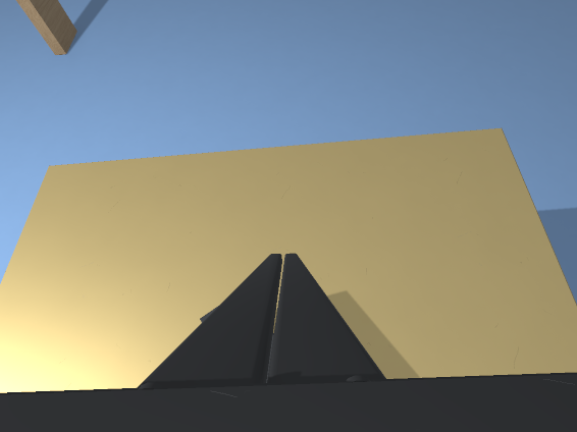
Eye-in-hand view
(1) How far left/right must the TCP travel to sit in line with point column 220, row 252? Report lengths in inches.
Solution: left 3.1 in
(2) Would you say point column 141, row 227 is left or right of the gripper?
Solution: left
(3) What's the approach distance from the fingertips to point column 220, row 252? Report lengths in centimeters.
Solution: 23.0 cm
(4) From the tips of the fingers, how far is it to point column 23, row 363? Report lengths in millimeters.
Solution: 333 mm
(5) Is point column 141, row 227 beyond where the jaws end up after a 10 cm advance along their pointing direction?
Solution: yep
